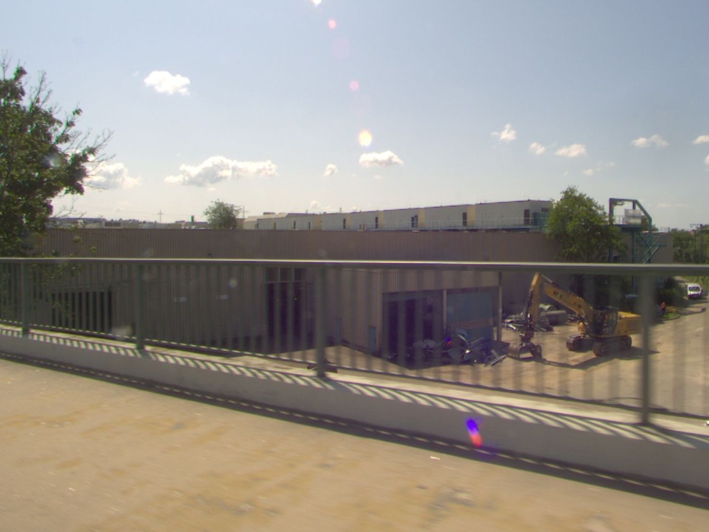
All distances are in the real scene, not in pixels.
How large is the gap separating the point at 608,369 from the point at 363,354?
57.7 ft

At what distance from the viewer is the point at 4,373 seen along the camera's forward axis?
654 cm

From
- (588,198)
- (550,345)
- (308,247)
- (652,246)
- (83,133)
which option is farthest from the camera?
(652,246)

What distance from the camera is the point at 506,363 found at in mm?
40466

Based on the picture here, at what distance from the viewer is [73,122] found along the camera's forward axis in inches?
751

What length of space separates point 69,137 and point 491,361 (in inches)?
1202

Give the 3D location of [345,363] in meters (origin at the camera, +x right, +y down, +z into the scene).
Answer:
(-0.51, 6.49, 40.71)

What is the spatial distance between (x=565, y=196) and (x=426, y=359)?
3388cm

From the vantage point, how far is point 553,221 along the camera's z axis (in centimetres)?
6580

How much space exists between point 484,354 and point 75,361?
37.6m

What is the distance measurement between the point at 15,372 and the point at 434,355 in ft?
121

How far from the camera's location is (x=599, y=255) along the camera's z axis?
64.4 meters

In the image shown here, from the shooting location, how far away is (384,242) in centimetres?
5676

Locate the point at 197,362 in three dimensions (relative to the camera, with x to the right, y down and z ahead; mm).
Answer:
(-10636, 6386, 41383)

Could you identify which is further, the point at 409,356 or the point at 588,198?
the point at 588,198

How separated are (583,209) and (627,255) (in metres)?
7.41

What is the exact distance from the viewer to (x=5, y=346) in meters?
7.70

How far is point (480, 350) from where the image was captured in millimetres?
42273

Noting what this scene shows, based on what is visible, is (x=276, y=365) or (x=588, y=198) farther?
(x=588, y=198)

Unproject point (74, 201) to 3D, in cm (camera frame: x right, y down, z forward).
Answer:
(-871, -197, 1904)

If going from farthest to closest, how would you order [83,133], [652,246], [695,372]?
[652,246] > [695,372] > [83,133]

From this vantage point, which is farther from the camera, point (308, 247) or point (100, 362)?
point (308, 247)

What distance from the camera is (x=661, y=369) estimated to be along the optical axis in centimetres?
3824
